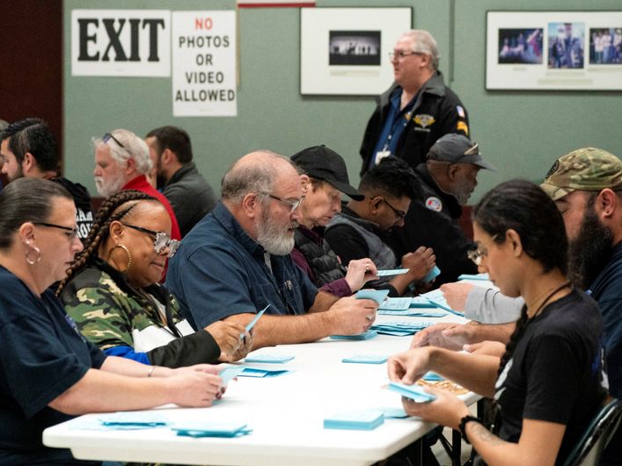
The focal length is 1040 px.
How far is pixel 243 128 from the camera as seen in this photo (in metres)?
8.58

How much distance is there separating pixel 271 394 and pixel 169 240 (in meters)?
0.85

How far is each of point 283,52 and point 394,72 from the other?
3.21ft

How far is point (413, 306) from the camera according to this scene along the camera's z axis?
4.99 metres

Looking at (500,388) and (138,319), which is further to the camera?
(138,319)

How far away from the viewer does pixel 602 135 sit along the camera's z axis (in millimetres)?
8269

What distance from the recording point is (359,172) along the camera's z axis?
8.54m

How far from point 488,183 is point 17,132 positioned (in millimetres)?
3834

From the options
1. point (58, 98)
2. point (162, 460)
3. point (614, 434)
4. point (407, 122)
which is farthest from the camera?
point (58, 98)

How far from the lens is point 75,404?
2671 millimetres

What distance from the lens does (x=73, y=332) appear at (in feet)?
9.63

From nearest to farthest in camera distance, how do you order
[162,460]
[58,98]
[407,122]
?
[162,460], [407,122], [58,98]

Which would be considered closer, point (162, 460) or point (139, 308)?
point (162, 460)

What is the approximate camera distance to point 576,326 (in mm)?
2444

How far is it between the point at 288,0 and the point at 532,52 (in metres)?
2.00

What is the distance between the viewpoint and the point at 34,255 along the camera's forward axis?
280 centimetres

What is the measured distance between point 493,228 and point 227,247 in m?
1.62

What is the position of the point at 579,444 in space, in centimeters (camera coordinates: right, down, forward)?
(65, 51, 251)

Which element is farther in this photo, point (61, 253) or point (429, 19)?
point (429, 19)

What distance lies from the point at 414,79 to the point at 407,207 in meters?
1.83

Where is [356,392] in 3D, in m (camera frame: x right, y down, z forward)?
(0.13, 0.46, 2.96)

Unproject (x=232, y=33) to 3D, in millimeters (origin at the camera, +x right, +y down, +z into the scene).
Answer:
(-648, -1643, 8546)

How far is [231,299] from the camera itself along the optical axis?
3.80 meters
